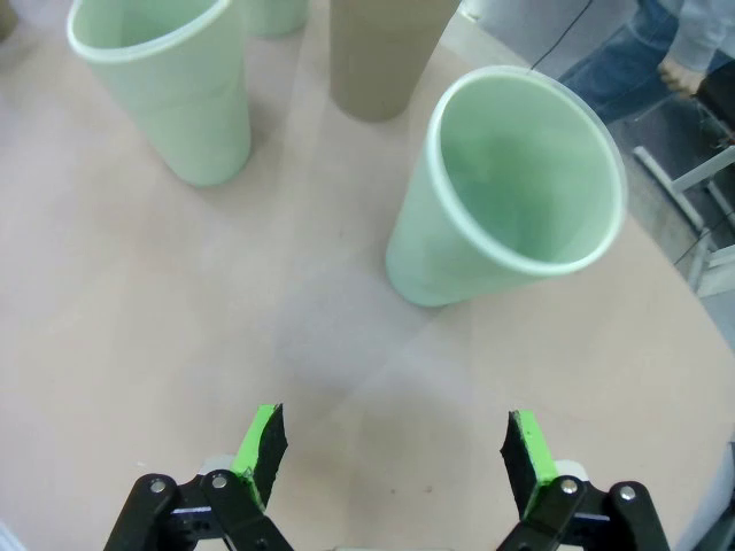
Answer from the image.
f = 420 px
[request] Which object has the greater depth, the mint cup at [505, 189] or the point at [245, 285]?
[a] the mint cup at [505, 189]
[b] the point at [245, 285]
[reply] b
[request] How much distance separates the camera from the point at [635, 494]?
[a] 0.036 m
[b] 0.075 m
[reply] b
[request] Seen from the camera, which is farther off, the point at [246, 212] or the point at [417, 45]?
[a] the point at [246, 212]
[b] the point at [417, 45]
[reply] a
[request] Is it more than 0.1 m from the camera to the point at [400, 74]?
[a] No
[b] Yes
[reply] b
